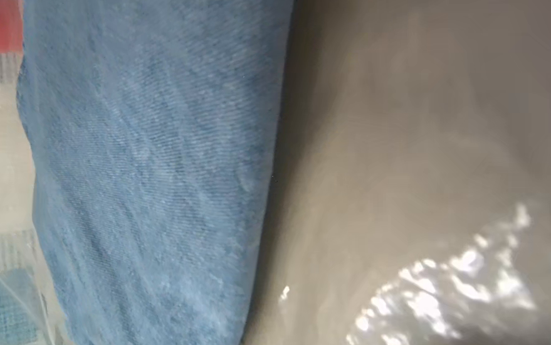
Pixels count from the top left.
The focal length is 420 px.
Quick one: depth of the folded blue denim trousers near (151, 117), in cm?
14.4 cm
How far is the spot at (432, 143) from me, looking through this camera, in cm?
10.7 cm
Camera-to-spot at (409, 34) range, in cm?
10.7 cm
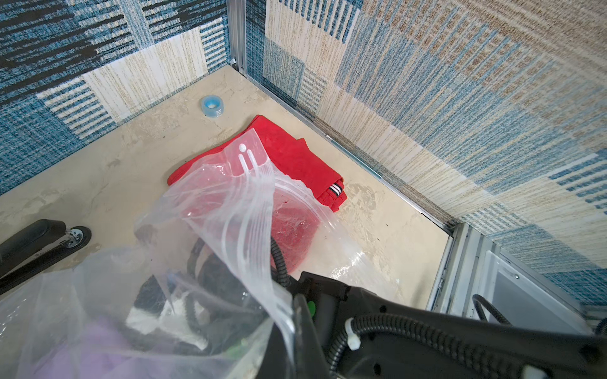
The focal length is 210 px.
Quick one: depth of the red trousers near (296, 154), in cm?
46.0 cm
How far is the spot at (115, 13) from me, looking through this camera, in cm?
36.4 cm
Camera-to-spot at (448, 59) range, in cm?
33.4 cm
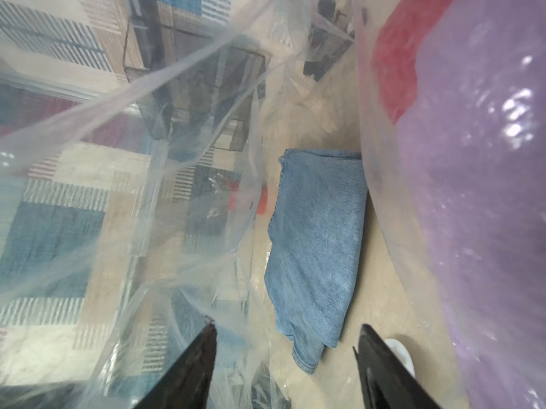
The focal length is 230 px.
Quick one: depth of the denim trousers near (317, 247), in cm?
31.6 cm
How far is the spot at (132, 375) from me, looking through this camera, in cm?
75.1 cm
Camera-to-spot at (134, 199) range, in cm?
84.2 cm
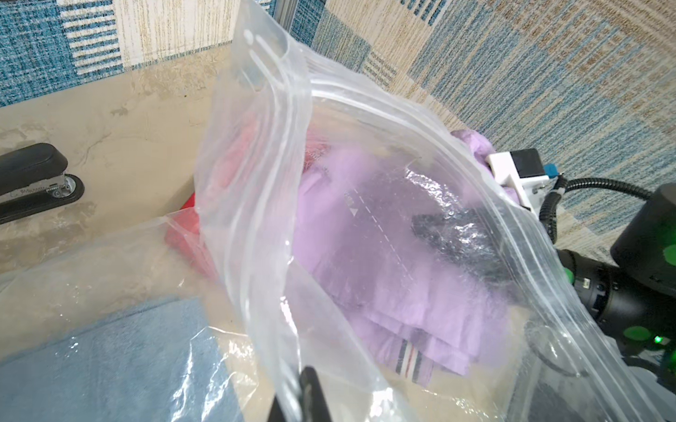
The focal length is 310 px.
Quick one: depth of the denim trousers near (86, 392), in cm?
23.3 cm
How far is the spot at (103, 142) from me, looking through this camera, in cm?
38.8 cm
Camera-to-spot at (30, 173) range, in cm?
28.1 cm
